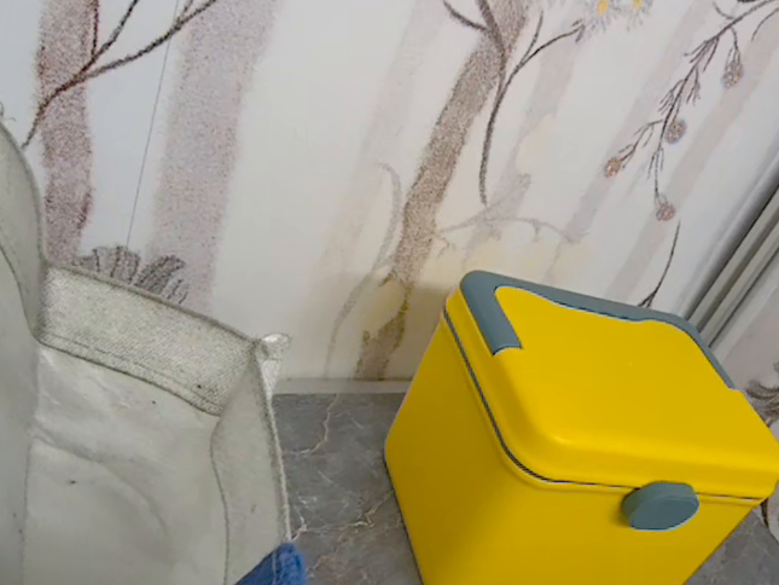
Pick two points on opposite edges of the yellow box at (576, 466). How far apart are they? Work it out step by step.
Real size ~ 23.4 cm
Edges: (394, 424), (753, 507)
Apparent size = sqrt((753 - 394)**2 + (507 - 424)**2) = 368 px
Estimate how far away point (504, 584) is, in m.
0.491
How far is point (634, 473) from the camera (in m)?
0.452
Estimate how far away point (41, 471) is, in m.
0.273
